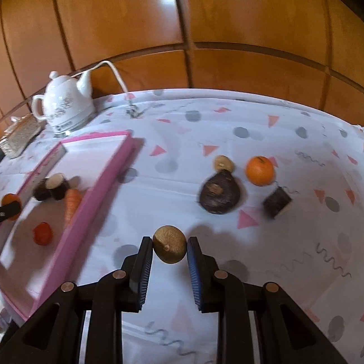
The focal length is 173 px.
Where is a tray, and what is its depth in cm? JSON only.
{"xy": [95, 202], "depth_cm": 19.9}
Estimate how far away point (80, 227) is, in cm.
17.4
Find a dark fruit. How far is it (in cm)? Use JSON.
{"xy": [218, 193], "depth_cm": 17.5}
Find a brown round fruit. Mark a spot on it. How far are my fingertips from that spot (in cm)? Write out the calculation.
Where the fingertips would meet: pixel (170, 242), depth ≈ 12.9 cm
Brown round fruit: pixel (169, 244), depth ≈ 11.8 cm
Forward = object depth − fingertip depth = 11.8 − 12.9 = -1.1 cm
Right of the fingertips ≈ -0.1 cm
Down from the fingertips ≈ -0.2 cm
Straight-line distance = √(forward² + right² + down²) = √((-1.1)² + (-0.1)² + (-0.2)²) = 1.1 cm
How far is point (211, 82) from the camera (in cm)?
37.6
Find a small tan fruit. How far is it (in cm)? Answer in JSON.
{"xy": [224, 163], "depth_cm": 21.3}
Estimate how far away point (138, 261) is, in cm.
9.0
